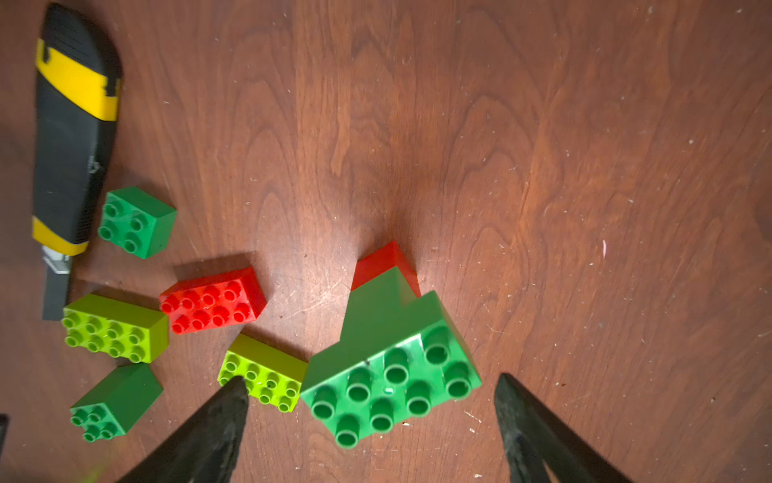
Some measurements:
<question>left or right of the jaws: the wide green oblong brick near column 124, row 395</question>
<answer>left</answer>
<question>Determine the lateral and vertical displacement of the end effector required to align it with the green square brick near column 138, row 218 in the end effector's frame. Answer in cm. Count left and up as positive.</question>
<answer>[15, 2]</answer>
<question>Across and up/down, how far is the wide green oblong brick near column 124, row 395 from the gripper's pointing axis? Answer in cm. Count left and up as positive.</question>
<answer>[19, -11]</answer>
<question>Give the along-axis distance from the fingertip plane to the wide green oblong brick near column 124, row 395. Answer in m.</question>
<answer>0.07</answer>
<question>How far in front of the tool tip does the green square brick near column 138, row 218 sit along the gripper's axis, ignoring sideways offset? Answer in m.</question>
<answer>0.09</answer>
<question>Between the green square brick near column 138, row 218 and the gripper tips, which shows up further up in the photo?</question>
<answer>the green square brick near column 138, row 218</answer>
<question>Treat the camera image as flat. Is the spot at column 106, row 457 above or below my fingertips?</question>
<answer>below</answer>
